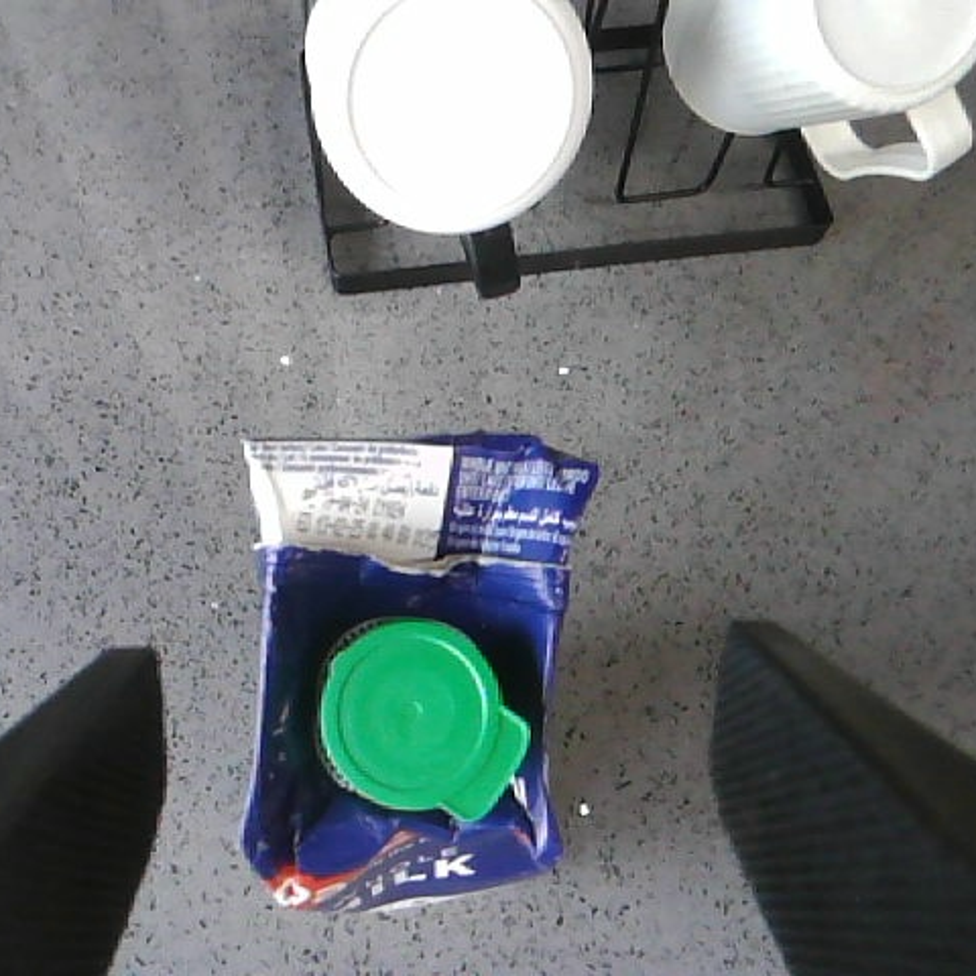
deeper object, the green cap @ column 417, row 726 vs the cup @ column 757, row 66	cup
